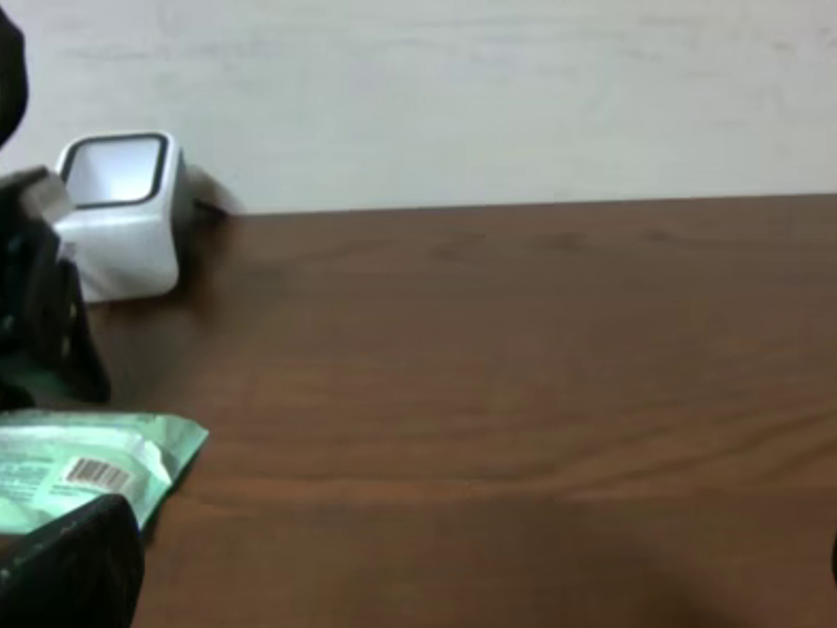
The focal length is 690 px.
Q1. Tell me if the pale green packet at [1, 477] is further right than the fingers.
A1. nope

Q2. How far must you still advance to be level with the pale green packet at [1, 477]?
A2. 0.170 m

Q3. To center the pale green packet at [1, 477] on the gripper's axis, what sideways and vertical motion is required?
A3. left by 0.212 m, down by 0.123 m

